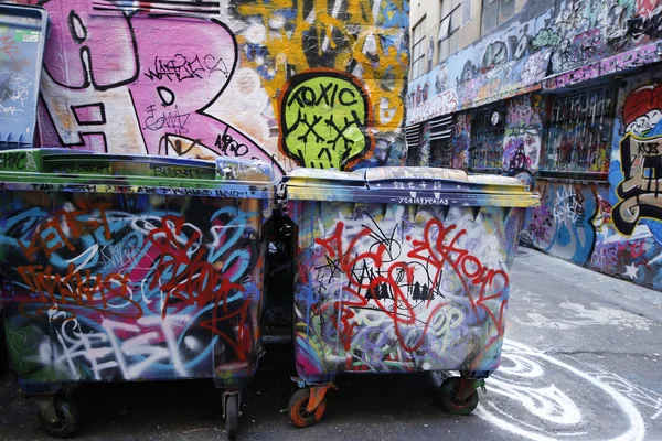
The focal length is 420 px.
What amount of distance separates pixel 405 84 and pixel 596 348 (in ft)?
12.0

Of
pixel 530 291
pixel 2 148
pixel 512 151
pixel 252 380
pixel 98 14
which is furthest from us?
pixel 512 151

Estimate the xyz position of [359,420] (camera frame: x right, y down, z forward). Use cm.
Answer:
(20, 140, 294)

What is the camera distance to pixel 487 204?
2.72 meters

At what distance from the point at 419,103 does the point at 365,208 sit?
14.5 meters

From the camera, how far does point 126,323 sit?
2.58 metres

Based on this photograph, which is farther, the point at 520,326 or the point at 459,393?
the point at 520,326

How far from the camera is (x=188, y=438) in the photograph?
2676 mm

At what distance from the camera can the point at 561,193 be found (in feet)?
26.9

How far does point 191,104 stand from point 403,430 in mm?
4248

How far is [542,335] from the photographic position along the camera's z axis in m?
4.57

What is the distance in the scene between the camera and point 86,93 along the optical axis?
503 cm

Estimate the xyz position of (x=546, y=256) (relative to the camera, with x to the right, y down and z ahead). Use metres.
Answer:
(4.33, 0.72, 8.45)

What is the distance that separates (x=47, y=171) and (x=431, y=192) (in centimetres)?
268

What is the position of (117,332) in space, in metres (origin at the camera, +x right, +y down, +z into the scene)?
(-1.31, 0.69, 2.58)

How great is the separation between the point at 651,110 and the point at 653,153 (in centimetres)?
63

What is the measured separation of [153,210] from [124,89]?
3.29 meters

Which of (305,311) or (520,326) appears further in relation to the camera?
(520,326)

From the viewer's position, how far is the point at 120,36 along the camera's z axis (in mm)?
4965

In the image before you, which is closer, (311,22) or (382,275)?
(382,275)

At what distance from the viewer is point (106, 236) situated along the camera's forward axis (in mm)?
2506

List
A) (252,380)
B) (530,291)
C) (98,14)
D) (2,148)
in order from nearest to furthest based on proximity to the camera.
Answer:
(252,380), (2,148), (98,14), (530,291)

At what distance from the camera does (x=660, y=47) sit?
5590 mm
